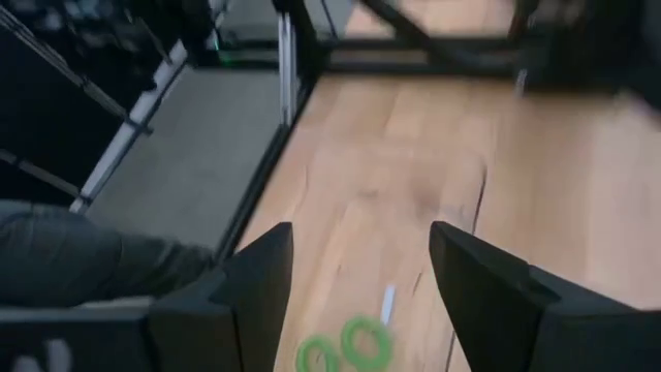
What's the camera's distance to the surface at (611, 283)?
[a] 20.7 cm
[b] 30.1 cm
b
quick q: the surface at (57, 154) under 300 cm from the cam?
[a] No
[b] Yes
b
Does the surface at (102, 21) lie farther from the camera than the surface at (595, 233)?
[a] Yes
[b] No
a
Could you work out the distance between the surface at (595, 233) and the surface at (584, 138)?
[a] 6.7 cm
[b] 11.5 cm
b
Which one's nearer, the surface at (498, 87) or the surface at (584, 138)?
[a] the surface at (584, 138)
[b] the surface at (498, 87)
a
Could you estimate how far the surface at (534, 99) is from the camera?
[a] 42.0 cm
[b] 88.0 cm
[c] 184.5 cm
a
